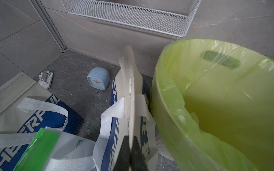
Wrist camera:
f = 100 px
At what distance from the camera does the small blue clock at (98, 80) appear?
approx. 44.2cm

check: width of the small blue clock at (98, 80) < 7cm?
no

